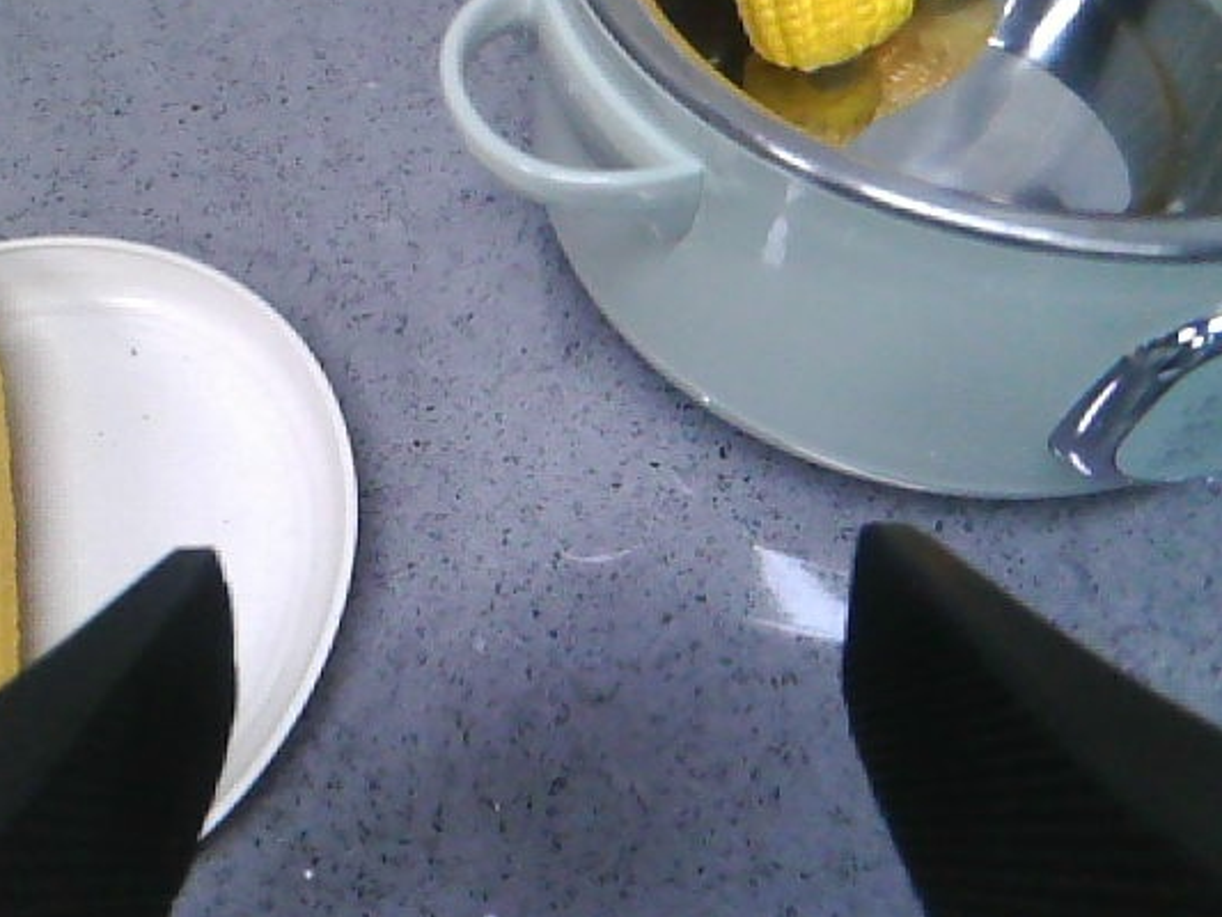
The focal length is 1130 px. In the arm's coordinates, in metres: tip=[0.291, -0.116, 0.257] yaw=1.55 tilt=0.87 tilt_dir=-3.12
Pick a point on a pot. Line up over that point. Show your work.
Pot: at (1025, 292)
Going straight down, the gripper lands at: (555, 801)
Error right in the picture ≈ 0.092 m
Error up in the picture ≈ 0.080 m
Picture right, in the arm's axes = (cos(yaw), sin(yaw)) = (cos(1.55), sin(1.55)) = (0.021, 1.000)
Picture up, in the arm's axes = (-sin(yaw), cos(yaw)) = (-1.000, 0.021)
Move = error right · picture right + error up · picture up = 0.092 · (0.021, 1.000) + 0.080 · (-1.000, 0.021) = (-0.078, 0.094) m
Target = tip + move = (0.291, -0.116) + (-0.078, 0.094) = (0.213, -0.022) m
Length of the move = √((-0.078)² + 0.094²) = 0.122 m
Lined up to begin with (within 0.02 m)? 0.122 ≥ 0.02, so no
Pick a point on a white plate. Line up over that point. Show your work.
White plate: at (175, 418)
Going straight down, the gripper lands at: (555, 801)
Error right in the picture ≈ -0.113 m
Error up in the picture ≈ 0.105 m
Picture right, in the arm's axes = (cos(yaw), sin(yaw)) = (cos(1.55), sin(1.55)) = (0.021, 1.000)
Picture up, in the arm's axes = (-sin(yaw), cos(yaw)) = (-1.000, 0.021)
Move = error right · picture right + error up · picture up = -0.113 · (0.021, 1.000) + 0.105 · (-1.000, 0.021) = (-0.107, -0.111) m
Target = tip + move = (0.291, -0.116) + (-0.107, -0.111) = (0.184, -0.227) m
Length of the move = √((-0.107)² + (-0.111)²) = 0.154 m
Lined up to begin with (within 0.02 m)? 0.154 ≥ 0.02, so no
